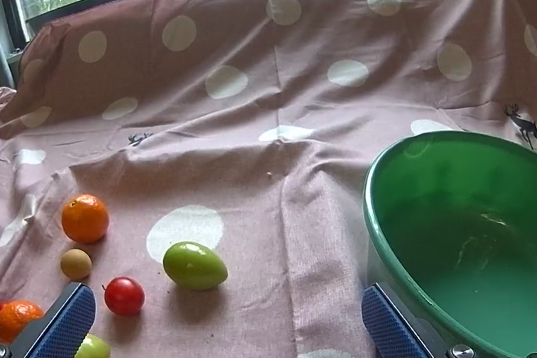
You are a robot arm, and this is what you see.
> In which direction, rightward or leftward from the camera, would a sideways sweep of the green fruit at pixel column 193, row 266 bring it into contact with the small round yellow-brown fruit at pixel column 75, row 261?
Leftward
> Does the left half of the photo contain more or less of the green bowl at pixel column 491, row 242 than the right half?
Less
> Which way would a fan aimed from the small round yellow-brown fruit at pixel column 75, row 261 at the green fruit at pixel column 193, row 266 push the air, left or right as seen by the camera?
Right
